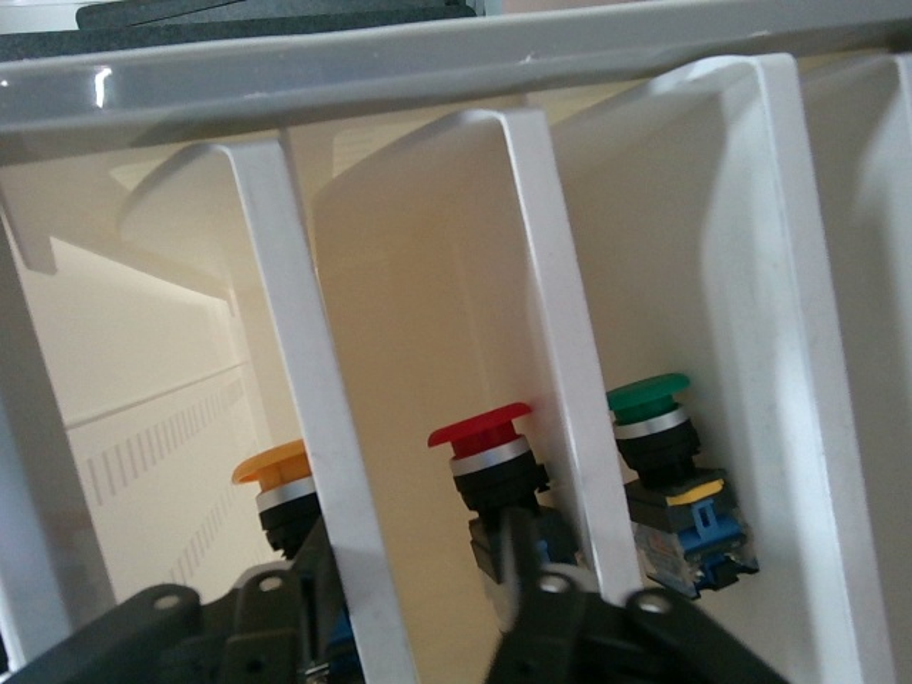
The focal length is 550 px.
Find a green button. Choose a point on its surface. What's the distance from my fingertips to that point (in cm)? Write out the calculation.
Where the fingertips would meet: pixel (425, 557), depth ≈ 16.4 cm
Green button: pixel (644, 399), depth ≈ 20.7 cm
Forward = object depth - fingertip depth = 20.7 - 16.4 = 4.3 cm
Right of the fingertips ≈ 7.9 cm
Down from the fingertips ≈ -4.3 cm
Distance = sqrt(forward^2 + right^2 + down^2) = sqrt(4.3^2 + 7.9^2 + (-4.3)^2) = 10.0 cm
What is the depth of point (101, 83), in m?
0.11
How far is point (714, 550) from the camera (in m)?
0.20
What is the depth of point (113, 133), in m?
0.12
